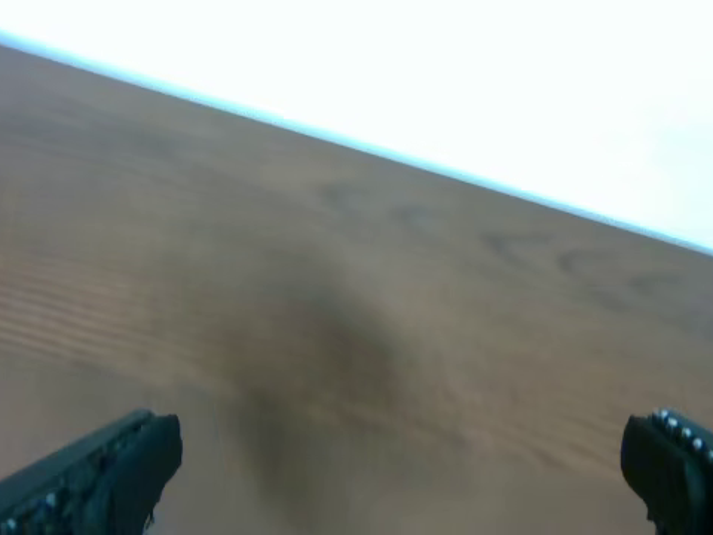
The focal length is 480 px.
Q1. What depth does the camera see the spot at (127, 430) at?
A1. 8.4 centimetres

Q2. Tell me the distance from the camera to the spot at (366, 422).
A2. 39.7 centimetres

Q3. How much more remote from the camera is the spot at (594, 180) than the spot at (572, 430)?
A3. 16.2 centimetres

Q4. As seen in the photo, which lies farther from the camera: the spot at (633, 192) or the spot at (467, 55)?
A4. the spot at (633, 192)

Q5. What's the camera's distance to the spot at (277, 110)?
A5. 59.6 centimetres

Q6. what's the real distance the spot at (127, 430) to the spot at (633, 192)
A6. 65.7 centimetres

